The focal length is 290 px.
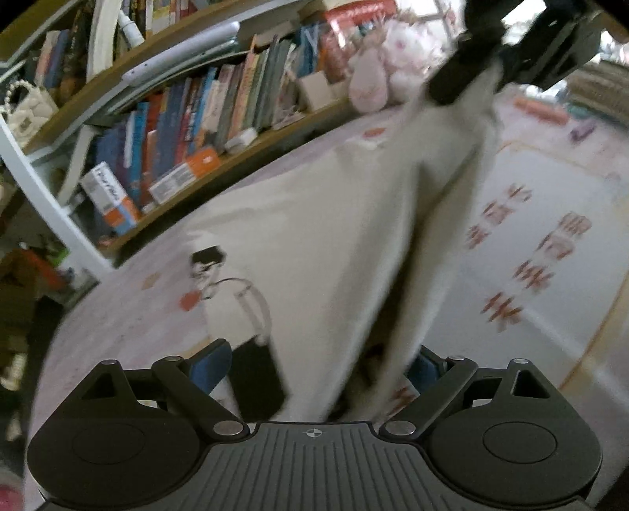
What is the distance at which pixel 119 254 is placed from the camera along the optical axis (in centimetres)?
53.0

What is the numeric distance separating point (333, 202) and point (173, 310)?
20.5 centimetres

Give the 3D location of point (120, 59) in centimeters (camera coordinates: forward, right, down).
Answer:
(31.2, -32.9, -35.8)

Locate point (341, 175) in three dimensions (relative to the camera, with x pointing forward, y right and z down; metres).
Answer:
(0.298, 0.028, -0.101)

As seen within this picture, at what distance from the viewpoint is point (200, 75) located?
44.4 centimetres

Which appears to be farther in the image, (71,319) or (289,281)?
(71,319)

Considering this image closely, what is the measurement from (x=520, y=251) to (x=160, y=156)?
23.76 inches

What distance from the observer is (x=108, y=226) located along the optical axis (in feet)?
1.690

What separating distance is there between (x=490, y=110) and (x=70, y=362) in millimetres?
564

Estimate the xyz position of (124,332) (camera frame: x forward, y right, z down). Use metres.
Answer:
(0.311, -0.242, 0.078)

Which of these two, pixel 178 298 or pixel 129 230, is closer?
pixel 178 298

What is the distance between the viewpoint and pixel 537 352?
0.123 meters

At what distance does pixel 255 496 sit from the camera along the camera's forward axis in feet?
0.131

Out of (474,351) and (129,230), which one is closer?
(474,351)

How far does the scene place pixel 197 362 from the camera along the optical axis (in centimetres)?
10.2

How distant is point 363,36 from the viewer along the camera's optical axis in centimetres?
48.6

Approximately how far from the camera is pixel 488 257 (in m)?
0.181

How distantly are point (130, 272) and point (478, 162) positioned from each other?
0.517 m

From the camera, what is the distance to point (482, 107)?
0.101 m

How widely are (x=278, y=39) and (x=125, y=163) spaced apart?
0.399 m

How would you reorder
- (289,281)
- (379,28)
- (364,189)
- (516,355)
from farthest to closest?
(379,28) > (364,189) > (289,281) > (516,355)

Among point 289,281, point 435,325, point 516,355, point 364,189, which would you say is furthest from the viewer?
point 364,189

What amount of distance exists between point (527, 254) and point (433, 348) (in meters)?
0.100
